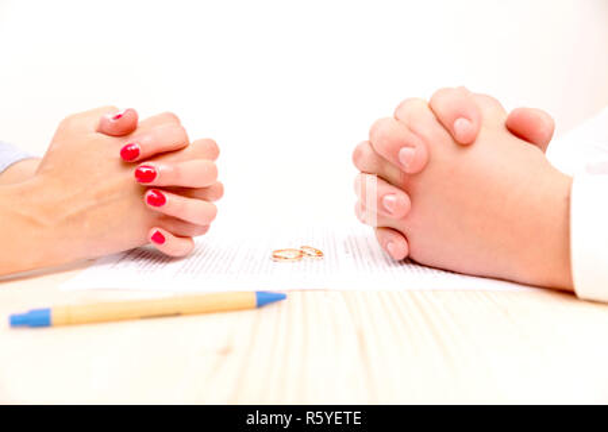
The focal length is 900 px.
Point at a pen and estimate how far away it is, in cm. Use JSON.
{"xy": [145, 308], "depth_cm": 45.8}
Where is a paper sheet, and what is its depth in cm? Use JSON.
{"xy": [270, 274], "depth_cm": 52.8}
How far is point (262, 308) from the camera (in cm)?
47.2
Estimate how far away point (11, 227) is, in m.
0.545
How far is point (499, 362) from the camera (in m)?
0.409
